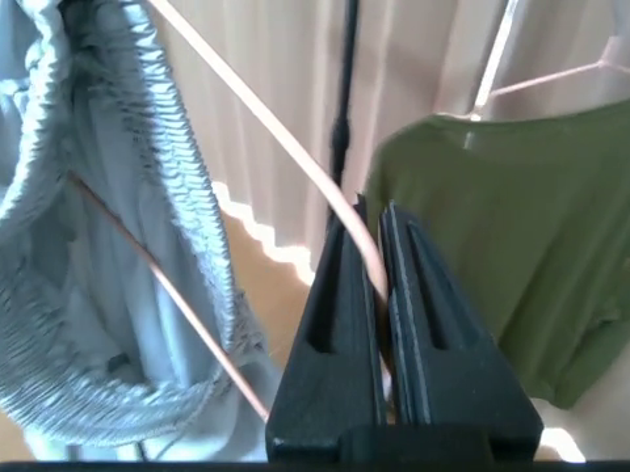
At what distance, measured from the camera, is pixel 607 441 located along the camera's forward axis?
99.1 centimetres

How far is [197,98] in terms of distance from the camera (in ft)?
4.033

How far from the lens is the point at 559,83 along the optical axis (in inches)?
24.01

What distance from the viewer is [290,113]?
1.004m

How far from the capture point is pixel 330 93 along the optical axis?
905mm

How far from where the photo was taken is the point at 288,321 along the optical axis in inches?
47.55

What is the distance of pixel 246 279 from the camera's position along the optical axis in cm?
133.3

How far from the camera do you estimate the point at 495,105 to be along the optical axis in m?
0.695
